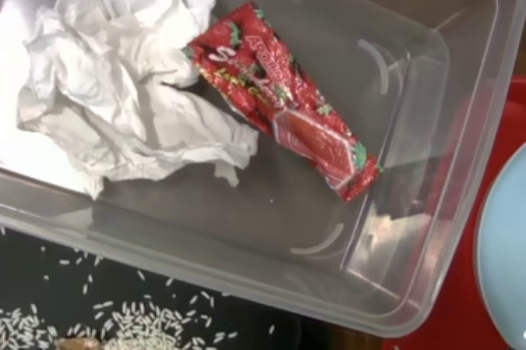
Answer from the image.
Question: Suppose you stand behind the camera facing the same way. Which shoulder, right or left, is the crumpled white napkin at (129, 73) closer to?
A. right
B. left
Answer: B

Question: Sliding the crumpled white napkin at (129, 73) straight sideways out of the frame, which way is the longer trip, right or left?
A. right
B. left
Answer: A

